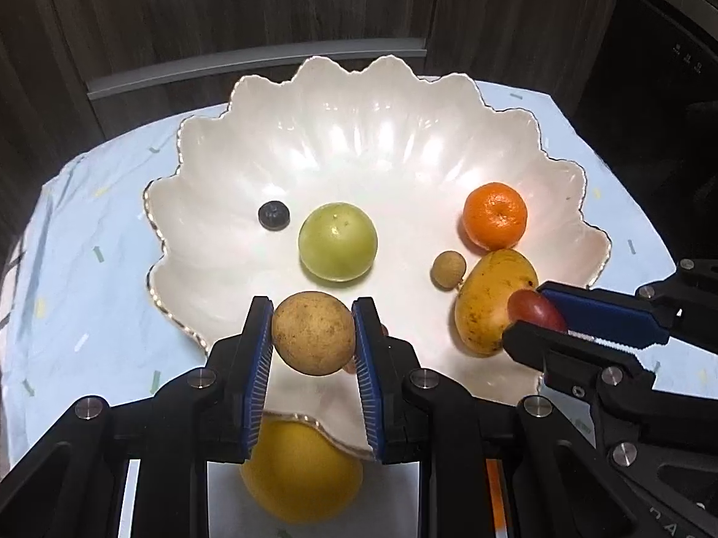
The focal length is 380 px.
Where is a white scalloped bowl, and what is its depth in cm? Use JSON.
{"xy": [378, 139], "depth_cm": 30.3}
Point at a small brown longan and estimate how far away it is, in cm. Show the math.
Position in the image: (449, 269)
Edge pixels: (439, 289), (457, 252)
Apparent span = sqrt((457 - 439)**2 + (289 - 252)**2) = 41 px
Physical span ~ 2.6 cm
Depth = focal length * physical span / apparent span = 380 * 2.6 / 41 = 24.1 cm
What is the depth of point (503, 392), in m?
0.155
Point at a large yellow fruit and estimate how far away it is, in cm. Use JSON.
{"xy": [301, 471], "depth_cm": 13.1}
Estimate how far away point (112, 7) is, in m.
0.432
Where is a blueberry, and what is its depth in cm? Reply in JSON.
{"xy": [274, 216], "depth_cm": 25.7}
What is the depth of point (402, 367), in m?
0.085
